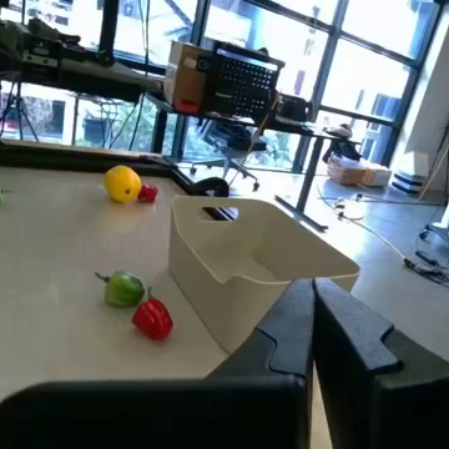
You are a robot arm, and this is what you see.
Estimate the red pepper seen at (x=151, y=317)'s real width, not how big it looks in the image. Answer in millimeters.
The estimated width of the red pepper seen at (x=151, y=317) is 35 millimeters.
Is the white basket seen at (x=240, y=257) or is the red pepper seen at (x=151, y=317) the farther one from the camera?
Of the pair the white basket seen at (x=240, y=257) and the red pepper seen at (x=151, y=317), the one farther out is the white basket.
